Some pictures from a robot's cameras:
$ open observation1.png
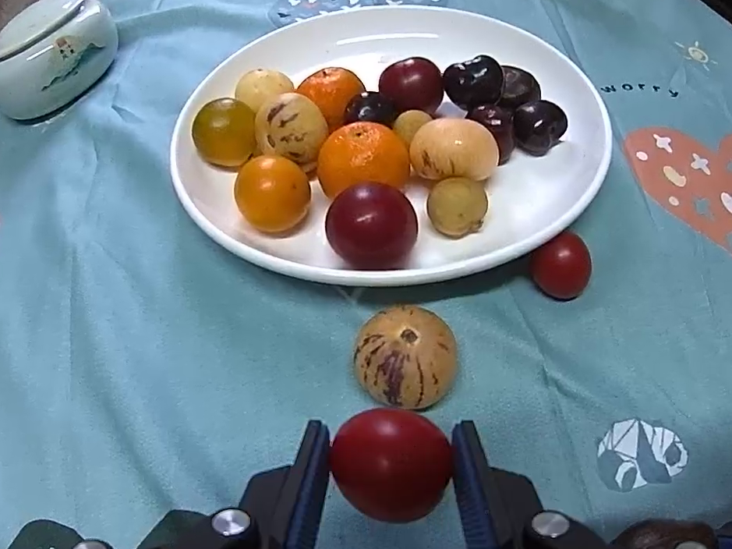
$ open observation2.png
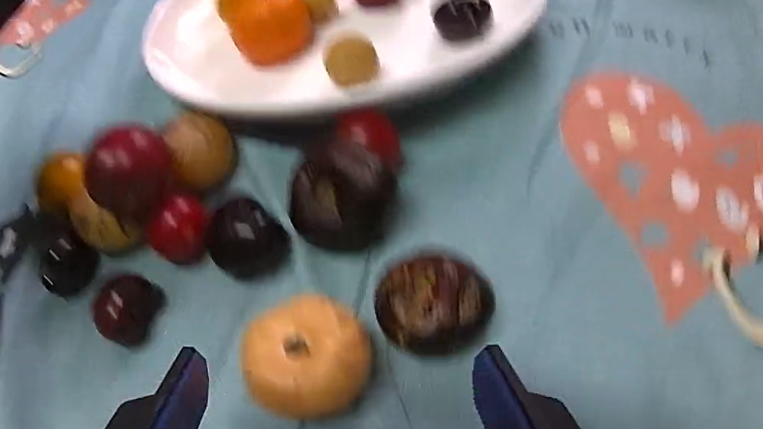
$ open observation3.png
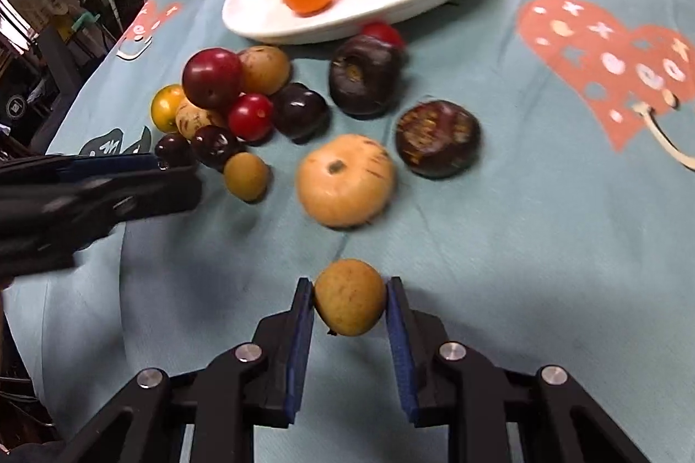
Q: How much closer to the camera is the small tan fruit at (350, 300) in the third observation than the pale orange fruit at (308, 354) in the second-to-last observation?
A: 4.3 centimetres
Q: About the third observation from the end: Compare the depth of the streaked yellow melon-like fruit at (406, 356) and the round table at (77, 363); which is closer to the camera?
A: The streaked yellow melon-like fruit
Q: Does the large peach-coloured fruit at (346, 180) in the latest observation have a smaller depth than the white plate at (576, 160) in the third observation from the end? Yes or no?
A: Yes
